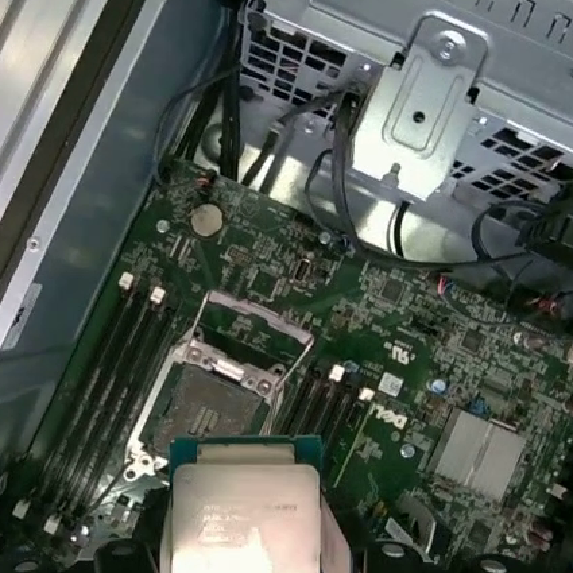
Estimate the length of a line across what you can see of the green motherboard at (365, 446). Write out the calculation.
True span ≈ 29.8 cm
Edges: (86, 324), (532, 520)
Apparent span = √((532 − 86)² + (520 − 324)²) = 487 px
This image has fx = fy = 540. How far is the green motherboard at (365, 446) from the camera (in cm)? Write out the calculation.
Distance = focal length × true span ÷ apparent span = 540 × 29.8 ÷ 487 = 33.0 cm
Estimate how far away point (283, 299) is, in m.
0.331
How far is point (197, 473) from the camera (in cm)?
15.3
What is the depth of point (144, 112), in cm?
24.8
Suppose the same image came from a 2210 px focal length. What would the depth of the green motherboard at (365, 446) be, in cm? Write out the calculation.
Distance = focal length × true span ÷ apparent span = 2210 × 29.8 ÷ 487 = 135.2 cm
